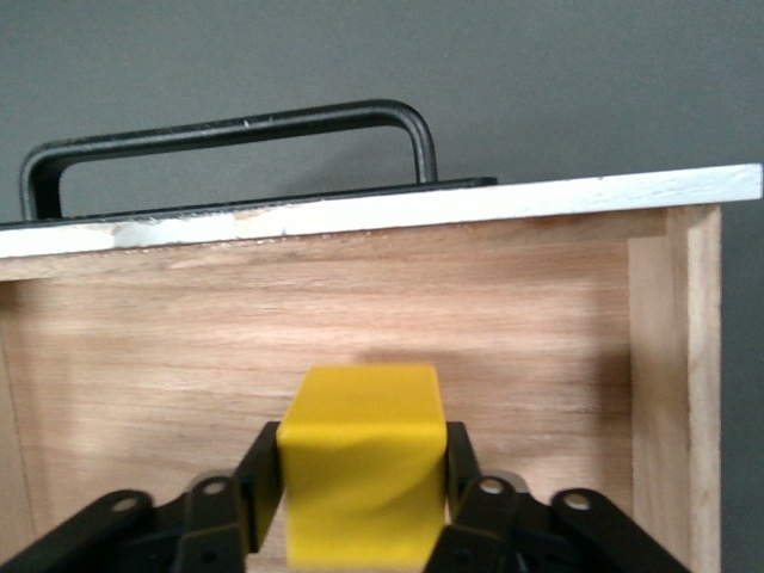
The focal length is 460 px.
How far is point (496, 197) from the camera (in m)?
0.122
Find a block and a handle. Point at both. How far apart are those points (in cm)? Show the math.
Block: at (362, 430), depth ≈ 13.6 cm
Handle: at (43, 167), depth ≈ 18.5 cm
Gap across the image ≈ 16.0 cm
Depth gap = 18.5 - 13.6 = 4.9 cm
Distance = √(gap across the image² + depth gap²) = √(16.0² + 4.9²) = 16.7 cm
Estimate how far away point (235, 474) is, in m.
0.124
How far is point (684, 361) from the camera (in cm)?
14.2
